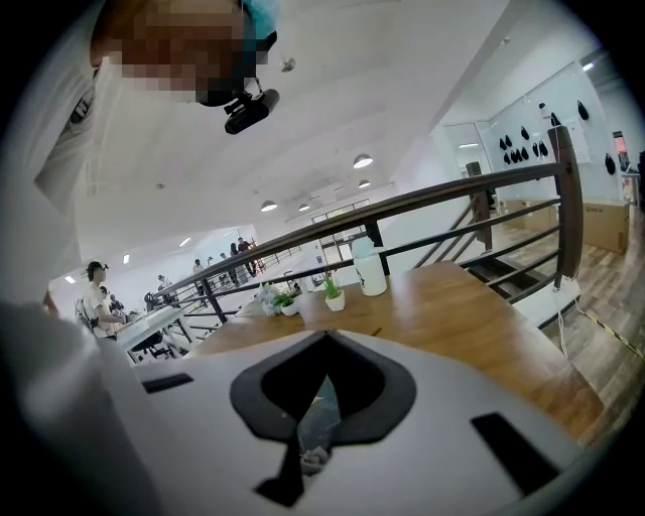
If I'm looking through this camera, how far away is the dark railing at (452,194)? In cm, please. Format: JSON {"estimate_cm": 53.0}
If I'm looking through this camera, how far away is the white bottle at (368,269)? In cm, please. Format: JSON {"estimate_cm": 44.1}
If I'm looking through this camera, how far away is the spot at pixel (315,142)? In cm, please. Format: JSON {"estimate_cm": 355.2}
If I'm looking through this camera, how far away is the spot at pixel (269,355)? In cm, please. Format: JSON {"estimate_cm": 7.0}
